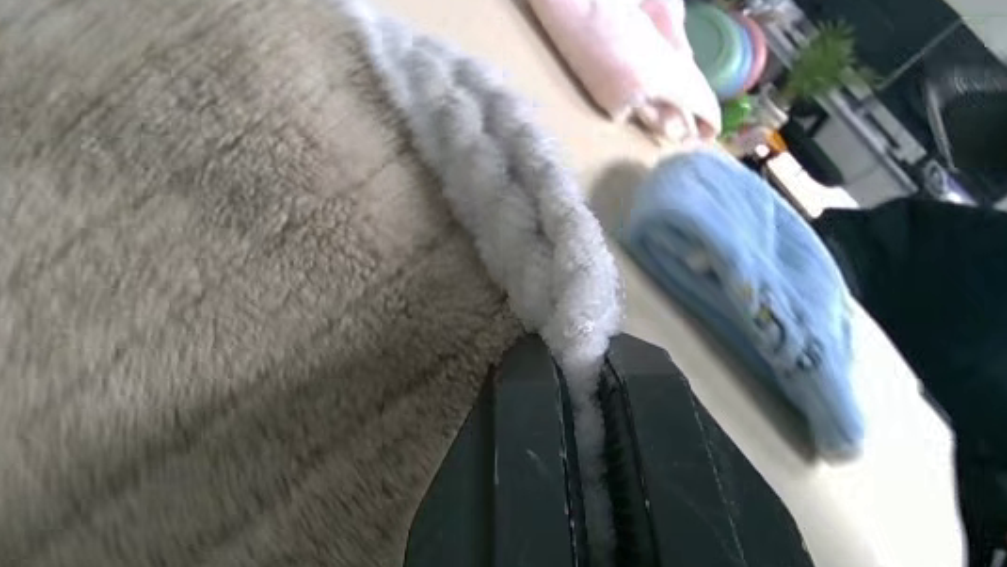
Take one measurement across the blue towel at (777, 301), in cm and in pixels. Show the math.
Real size ≈ 14.2 cm
Endpoints: (653, 171), (849, 376)
Size in pixels = √((849 − 653)² + (376 − 171)²) = 284 px
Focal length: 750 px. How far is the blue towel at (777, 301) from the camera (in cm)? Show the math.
Distance = focal length × real size ÷ size in pixels = 750 × 14.2 ÷ 284 = 37.5 cm
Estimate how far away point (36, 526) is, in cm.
8.0
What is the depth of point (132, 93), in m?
0.095
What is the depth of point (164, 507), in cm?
8.3
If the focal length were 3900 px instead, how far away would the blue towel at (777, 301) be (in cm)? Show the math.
Distance = focal length × real size ÷ size in pixels = 3900 × 14.2 ÷ 284 = 195.0 cm
